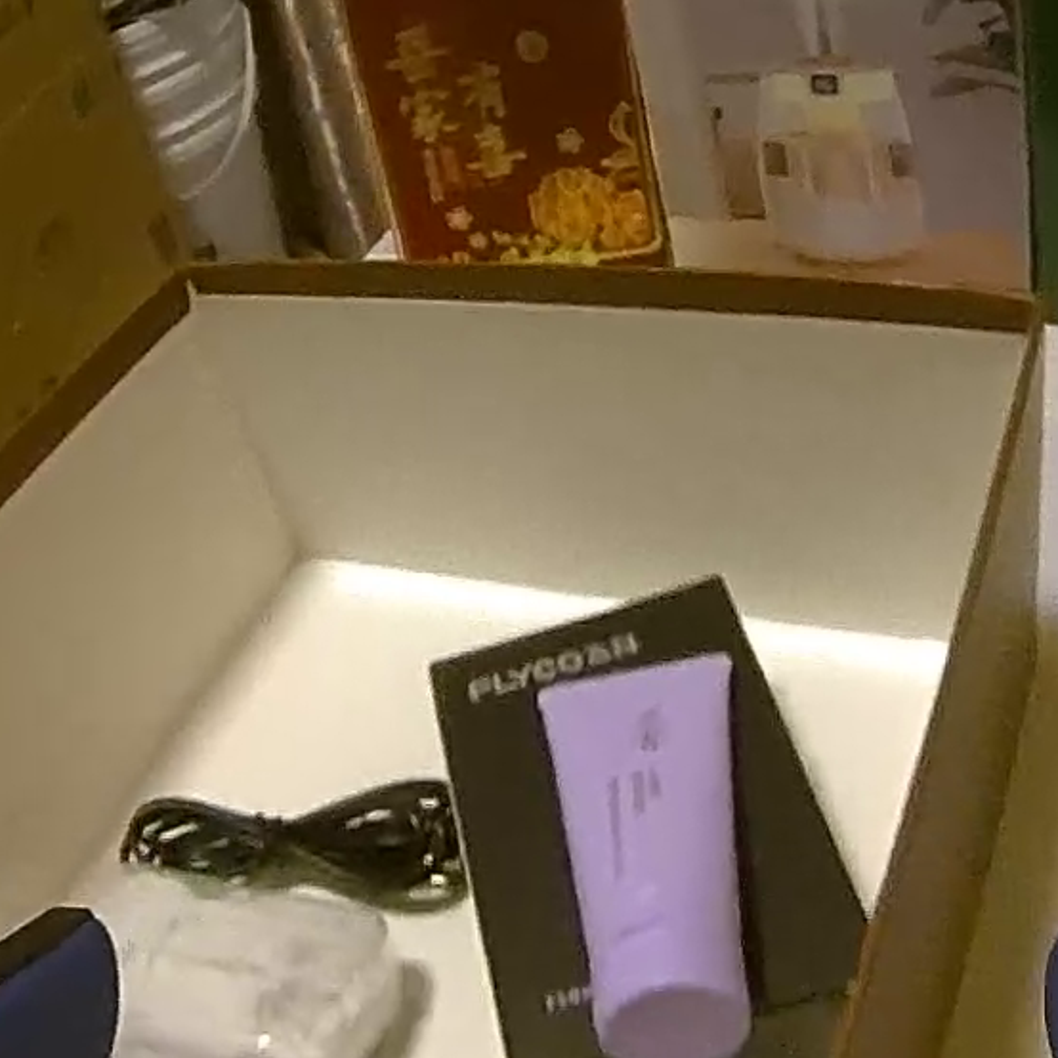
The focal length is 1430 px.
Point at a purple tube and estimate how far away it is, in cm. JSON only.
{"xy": [644, 745], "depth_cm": 30.1}
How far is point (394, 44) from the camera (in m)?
0.49
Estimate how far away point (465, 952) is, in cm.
34.3
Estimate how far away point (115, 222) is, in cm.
125.5
